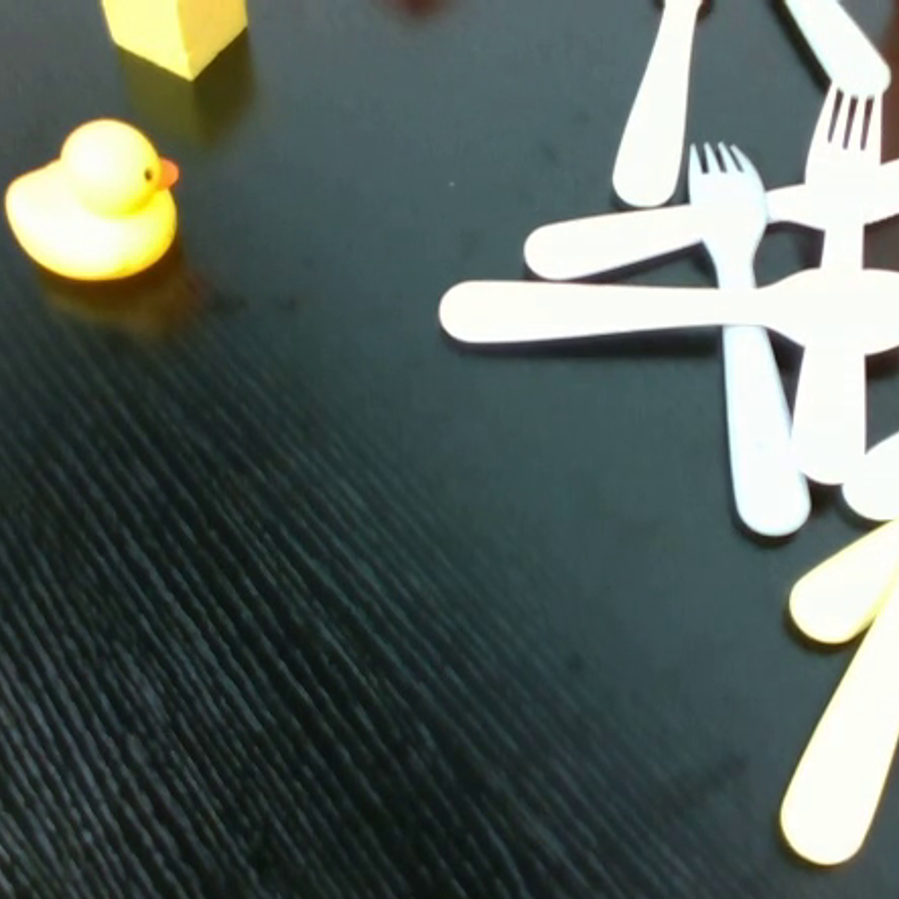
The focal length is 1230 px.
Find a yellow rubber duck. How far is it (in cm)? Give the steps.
Location: (94, 199)
Edges: (37, 262), (160, 159)
Apparent size = √((160 − 37)² + (262 − 159)²) = 160 px
Physical size ≈ 5.0 cm
Depth = focal length × physical size / apparent size = 1230 × 5.0 / 160 = 38.4 cm
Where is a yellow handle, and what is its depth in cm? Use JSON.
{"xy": [875, 711], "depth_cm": 33.2}
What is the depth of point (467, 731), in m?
0.33
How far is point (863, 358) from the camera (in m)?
0.39
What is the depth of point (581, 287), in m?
0.40
